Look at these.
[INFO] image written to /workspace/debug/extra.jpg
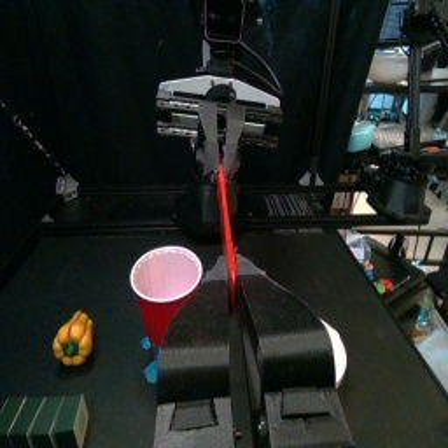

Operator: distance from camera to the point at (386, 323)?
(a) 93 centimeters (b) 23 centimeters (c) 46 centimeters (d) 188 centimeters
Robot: c
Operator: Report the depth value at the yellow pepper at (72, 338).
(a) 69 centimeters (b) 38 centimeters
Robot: b
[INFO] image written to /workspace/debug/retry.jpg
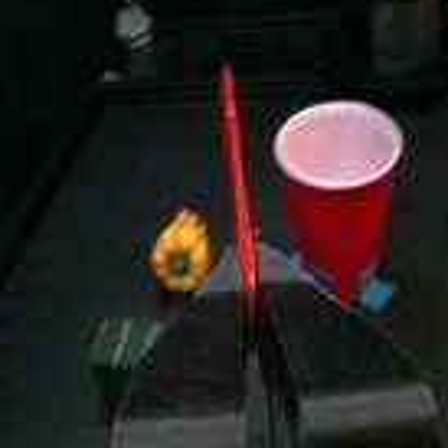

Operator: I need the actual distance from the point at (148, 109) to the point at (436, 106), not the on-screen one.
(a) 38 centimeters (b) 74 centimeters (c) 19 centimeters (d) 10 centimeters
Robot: a
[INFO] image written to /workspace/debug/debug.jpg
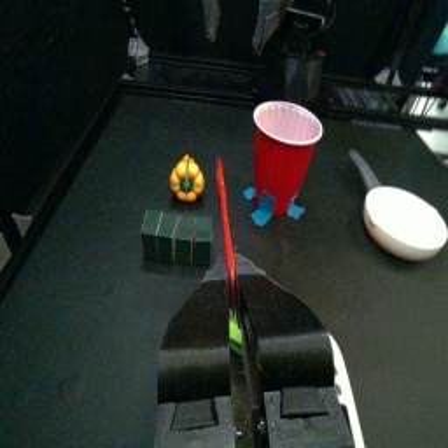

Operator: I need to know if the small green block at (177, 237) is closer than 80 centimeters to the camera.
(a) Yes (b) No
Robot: a
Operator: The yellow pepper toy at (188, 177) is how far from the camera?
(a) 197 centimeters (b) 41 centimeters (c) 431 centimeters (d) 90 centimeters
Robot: b
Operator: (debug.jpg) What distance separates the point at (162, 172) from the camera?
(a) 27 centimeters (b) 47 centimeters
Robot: b
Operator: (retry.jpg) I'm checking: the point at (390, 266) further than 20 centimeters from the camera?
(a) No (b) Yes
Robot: b
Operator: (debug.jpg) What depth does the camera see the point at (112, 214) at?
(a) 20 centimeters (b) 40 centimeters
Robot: b
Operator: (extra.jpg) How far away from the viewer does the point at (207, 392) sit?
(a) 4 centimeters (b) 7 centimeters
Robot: b
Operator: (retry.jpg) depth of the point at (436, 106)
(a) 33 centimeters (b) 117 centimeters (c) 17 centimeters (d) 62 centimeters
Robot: d
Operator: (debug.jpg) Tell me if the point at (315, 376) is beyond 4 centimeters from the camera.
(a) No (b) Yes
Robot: b
